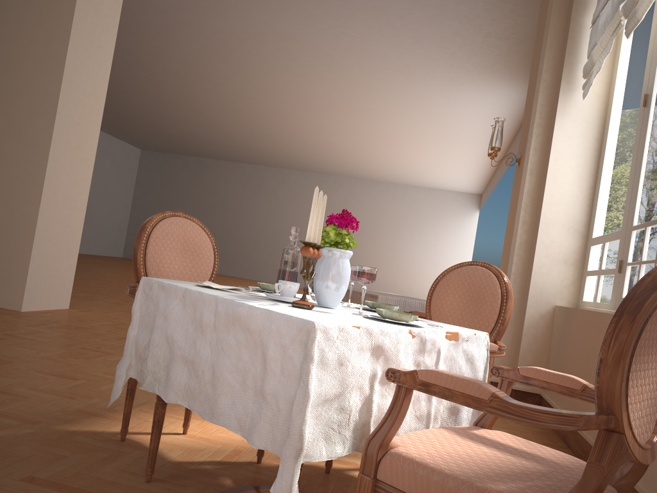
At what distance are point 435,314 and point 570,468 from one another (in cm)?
119

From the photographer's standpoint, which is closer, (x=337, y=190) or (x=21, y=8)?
(x=21, y=8)

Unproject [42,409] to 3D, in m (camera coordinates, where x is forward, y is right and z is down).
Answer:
(2.45, -1.23, 0.67)

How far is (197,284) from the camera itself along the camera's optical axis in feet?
5.85

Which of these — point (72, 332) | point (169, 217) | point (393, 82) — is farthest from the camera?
point (393, 82)

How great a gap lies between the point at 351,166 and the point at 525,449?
1631cm

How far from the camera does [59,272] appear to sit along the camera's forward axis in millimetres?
5344

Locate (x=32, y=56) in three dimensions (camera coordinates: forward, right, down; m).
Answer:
(5.05, -2.63, -1.75)

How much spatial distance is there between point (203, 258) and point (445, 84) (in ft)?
24.8

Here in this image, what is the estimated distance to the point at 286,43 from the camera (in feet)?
27.8

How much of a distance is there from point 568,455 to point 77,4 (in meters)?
5.31

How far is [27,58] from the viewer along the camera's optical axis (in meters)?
5.05

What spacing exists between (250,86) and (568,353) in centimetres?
874

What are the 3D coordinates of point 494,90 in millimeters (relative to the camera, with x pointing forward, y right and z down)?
(8971, 2625, -2573)

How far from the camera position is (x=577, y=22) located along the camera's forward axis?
14.1 ft

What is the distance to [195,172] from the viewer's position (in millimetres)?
20404

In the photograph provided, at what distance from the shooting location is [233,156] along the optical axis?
19.0 metres

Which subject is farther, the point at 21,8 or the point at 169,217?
the point at 21,8

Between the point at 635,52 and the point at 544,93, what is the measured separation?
2.60ft

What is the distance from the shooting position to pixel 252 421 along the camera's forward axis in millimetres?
1303

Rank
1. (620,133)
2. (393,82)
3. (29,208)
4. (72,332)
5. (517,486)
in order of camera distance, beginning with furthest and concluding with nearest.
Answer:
(393,82) > (29,208) > (72,332) > (620,133) > (517,486)

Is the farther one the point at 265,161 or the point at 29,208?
the point at 265,161

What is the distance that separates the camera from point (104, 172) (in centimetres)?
1886
